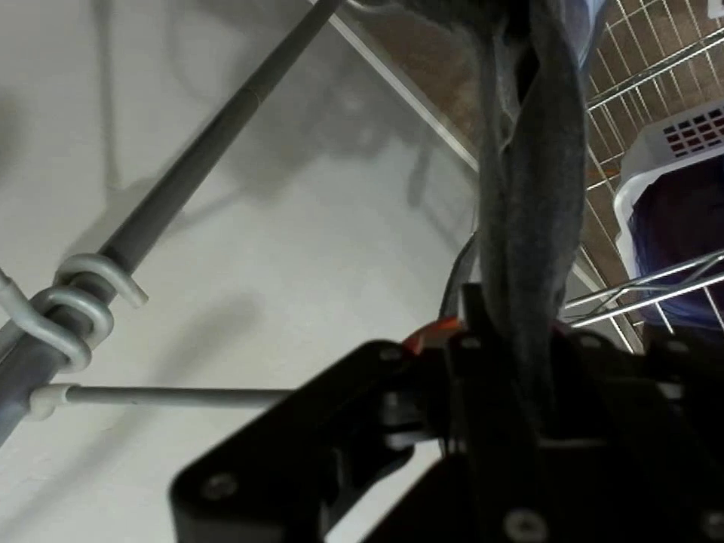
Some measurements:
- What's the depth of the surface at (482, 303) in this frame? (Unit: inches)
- I'd estimate 5.9 inches.
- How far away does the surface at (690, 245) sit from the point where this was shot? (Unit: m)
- 0.503 meters.
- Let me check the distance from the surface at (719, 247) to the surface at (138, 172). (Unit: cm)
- Around 59.7 centimeters.
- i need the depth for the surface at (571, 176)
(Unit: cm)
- Somewhere near 12.9 centimeters.
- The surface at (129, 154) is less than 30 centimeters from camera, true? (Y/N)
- N
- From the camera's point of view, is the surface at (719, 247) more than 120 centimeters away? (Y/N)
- N
